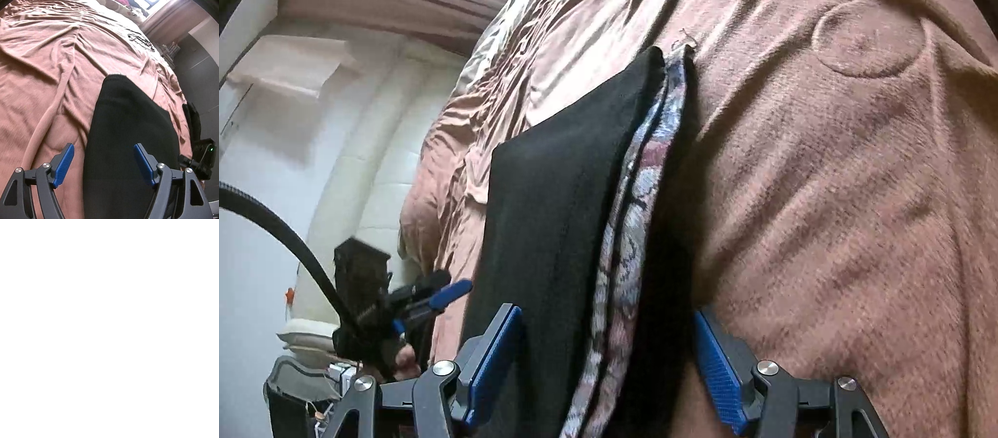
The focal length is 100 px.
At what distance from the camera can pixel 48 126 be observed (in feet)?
0.377

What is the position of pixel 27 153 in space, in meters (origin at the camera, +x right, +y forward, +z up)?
(-0.095, 0.082, -0.049)

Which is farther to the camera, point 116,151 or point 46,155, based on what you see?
point 116,151

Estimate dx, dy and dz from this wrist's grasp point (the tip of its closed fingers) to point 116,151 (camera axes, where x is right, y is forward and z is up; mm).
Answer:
(19, 10, -15)

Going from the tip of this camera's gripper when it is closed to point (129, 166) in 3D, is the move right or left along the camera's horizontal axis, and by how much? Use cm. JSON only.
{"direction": "right", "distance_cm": 3.9}

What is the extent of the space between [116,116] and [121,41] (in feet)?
1.150

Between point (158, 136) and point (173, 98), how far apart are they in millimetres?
336

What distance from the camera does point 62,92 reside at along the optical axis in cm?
14.7

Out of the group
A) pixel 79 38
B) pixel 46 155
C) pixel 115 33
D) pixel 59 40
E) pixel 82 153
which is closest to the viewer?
pixel 46 155

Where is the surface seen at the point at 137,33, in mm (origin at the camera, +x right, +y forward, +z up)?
(224, 623, 592)

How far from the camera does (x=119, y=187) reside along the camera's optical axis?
115 millimetres

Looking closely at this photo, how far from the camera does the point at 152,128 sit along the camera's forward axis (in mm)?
180

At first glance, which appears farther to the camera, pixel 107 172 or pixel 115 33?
pixel 115 33

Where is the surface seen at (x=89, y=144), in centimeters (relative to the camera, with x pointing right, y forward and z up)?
(-2.7, 13.0, -4.7)

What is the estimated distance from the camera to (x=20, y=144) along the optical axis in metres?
0.088

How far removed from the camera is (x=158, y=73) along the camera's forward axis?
449 mm

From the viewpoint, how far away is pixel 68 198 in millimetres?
90

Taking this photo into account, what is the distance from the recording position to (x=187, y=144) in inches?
14.88

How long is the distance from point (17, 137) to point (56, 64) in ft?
0.497

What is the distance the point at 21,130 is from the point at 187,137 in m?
0.627

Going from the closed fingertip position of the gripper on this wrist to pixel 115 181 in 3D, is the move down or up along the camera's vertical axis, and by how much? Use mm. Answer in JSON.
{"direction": "down", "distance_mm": 57}

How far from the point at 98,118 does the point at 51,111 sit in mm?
68

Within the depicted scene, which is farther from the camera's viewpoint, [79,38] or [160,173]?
[79,38]

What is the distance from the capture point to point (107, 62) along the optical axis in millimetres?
260

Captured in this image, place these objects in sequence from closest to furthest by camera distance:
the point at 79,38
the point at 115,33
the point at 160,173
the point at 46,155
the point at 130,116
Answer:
1. the point at 160,173
2. the point at 46,155
3. the point at 130,116
4. the point at 79,38
5. the point at 115,33

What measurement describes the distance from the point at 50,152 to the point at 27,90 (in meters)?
0.100

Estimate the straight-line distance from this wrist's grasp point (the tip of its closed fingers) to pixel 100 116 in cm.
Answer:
4.2
